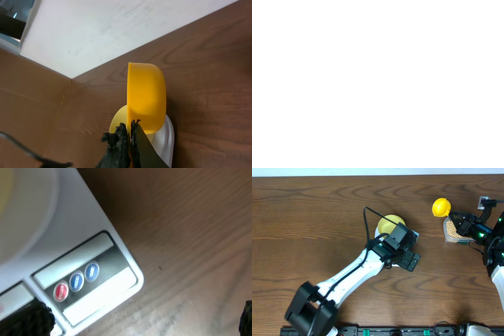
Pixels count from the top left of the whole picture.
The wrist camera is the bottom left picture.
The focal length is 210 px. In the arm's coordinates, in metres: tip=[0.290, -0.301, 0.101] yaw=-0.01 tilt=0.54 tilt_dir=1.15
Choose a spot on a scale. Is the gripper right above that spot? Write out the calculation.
Scale: pixel (70, 224)
Spot straight below the gripper: (124, 285)
Error right in the image ≈ -0.043 m
Error up in the image ≈ 0.051 m
Image right, in the arm's axes = (cos(yaw), sin(yaw)) = (cos(-0.01), sin(-0.01)) = (1.000, -0.010)
Image up, in the arm's axes = (-sin(yaw), cos(yaw)) = (0.010, 1.000)
Move = error right * image right + error up * image up = -0.043 * (1.000, -0.010) + 0.051 * (0.010, 1.000) = (-0.042, 0.051) m
Target = tip + move = (0.290, -0.301) + (-0.042, 0.051) = (0.248, -0.250) m
Distance to move = sqrt((-0.042)^2 + 0.051^2) = 0.066 m
Lined up (within 0.02 m)? 0.066 >= 0.02, so no
